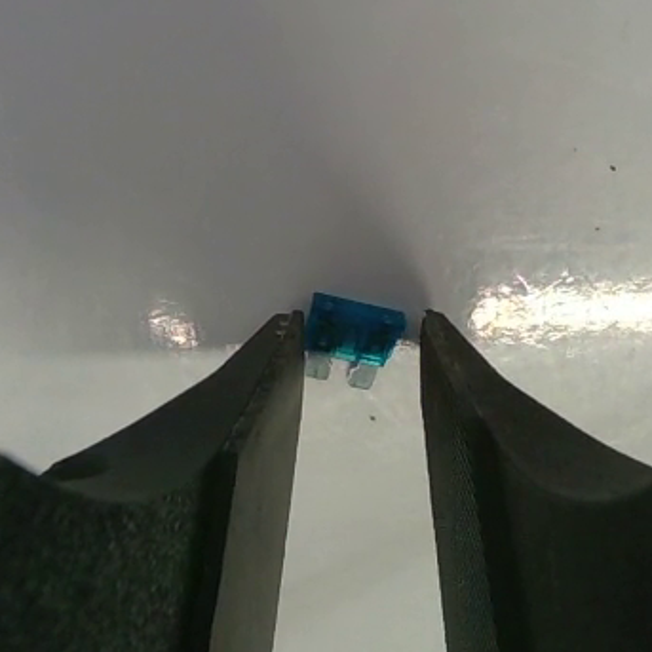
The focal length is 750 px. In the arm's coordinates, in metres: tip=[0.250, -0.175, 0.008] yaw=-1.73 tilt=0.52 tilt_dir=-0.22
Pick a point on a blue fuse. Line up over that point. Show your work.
Blue fuse: at (358, 333)
Spot straight below the gripper: (330, 320)
Gap right in the image: about 0.005 m
Gap up in the image: about -0.002 m
Image right, in the arm's axes = (cos(yaw), sin(yaw)) = (cos(-1.73), sin(-1.73)) = (-0.159, -0.987)
Image up, in the arm's axes = (-sin(yaw), cos(yaw)) = (0.987, -0.159)
Move = gap right * image right + gap up * image up = 0.005 * (-0.159, -0.987) + (-0.002) * (0.987, -0.159) = (-0.003, -0.005) m
Target = tip + move = (0.250, -0.175) + (-0.003, -0.005) = (0.247, -0.180) m
Length of the move = sqrt((-0.003)^2 + (-0.005)^2) = 0.006 m
Already lined up (within 0.02 m)? 0.006 < 0.02, so yes
